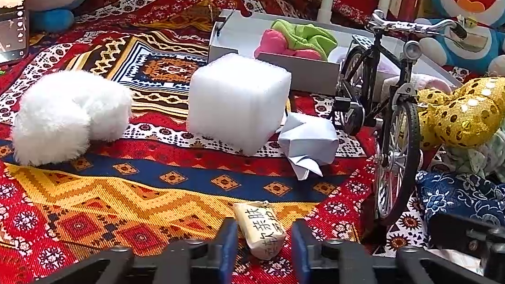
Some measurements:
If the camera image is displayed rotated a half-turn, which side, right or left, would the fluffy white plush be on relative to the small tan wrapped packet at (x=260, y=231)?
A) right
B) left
A
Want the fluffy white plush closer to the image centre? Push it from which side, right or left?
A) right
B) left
B
